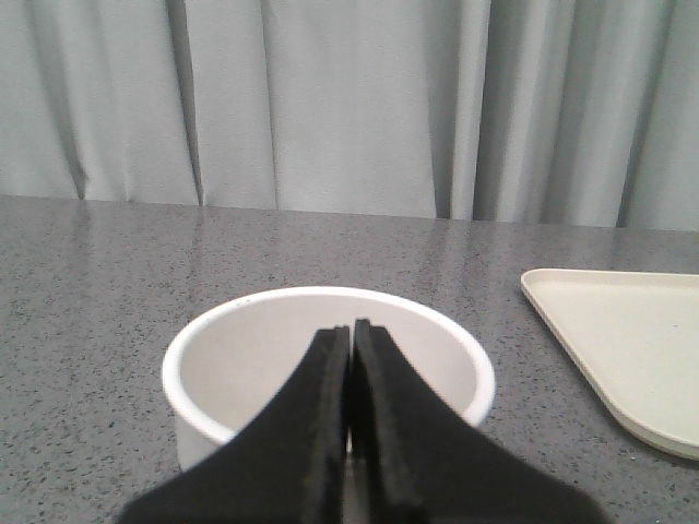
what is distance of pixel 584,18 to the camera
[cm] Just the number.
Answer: 60.2
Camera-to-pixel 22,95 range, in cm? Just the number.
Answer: 58.8
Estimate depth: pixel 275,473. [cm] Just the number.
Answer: 6.2
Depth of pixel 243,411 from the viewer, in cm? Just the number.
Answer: 18.7
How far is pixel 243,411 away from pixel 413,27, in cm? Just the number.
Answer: 48.7
